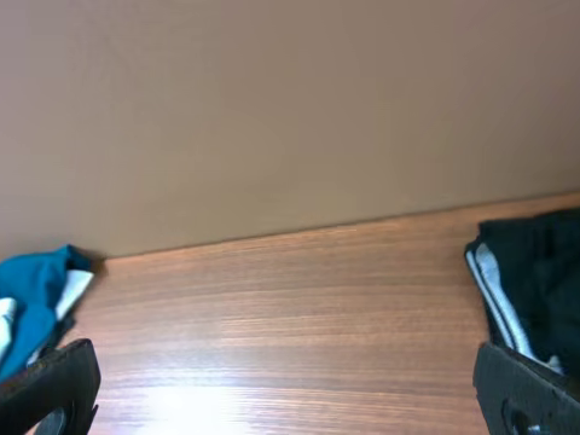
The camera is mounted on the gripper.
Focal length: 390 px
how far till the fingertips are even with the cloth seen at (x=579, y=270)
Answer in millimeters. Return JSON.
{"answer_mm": 269}
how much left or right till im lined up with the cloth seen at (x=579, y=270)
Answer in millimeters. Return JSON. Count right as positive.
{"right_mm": 289}
